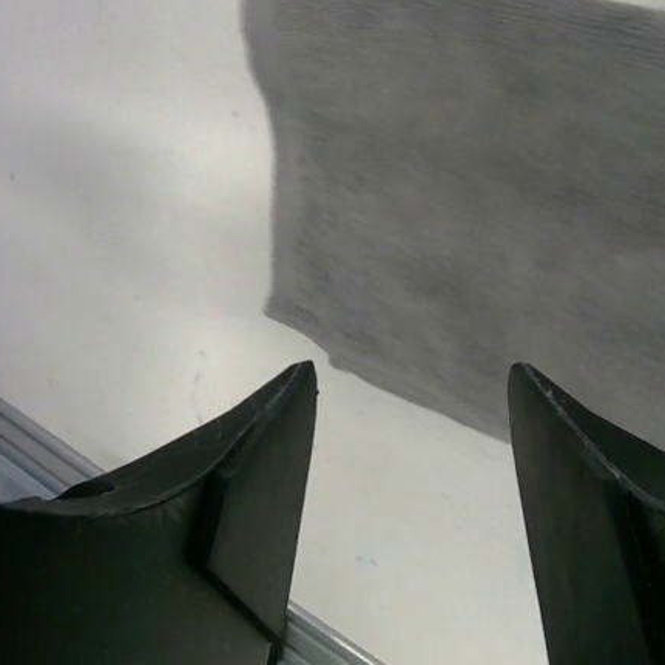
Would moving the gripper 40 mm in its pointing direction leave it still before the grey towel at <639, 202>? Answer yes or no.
yes
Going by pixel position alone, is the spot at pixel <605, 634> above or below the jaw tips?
below
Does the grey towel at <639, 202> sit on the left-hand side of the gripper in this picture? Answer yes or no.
no
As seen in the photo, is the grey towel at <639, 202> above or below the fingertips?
above
